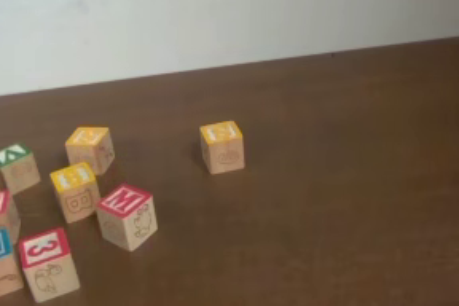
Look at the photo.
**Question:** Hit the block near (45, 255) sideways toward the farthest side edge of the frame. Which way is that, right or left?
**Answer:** right

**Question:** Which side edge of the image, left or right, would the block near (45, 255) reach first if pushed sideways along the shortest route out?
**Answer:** left

